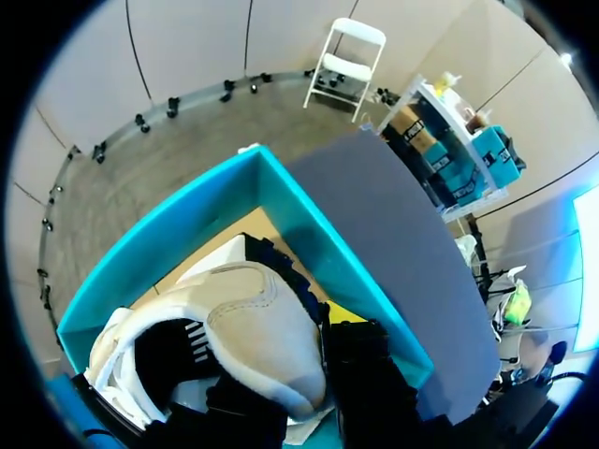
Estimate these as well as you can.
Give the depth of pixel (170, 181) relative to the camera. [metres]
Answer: 0.994 m
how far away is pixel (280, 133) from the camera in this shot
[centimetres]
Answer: 127.2 cm
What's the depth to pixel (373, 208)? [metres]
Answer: 0.348 m
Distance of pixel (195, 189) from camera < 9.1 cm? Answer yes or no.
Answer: no
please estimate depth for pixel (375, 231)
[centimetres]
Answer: 33.6 cm
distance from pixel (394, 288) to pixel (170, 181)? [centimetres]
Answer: 131.7 cm
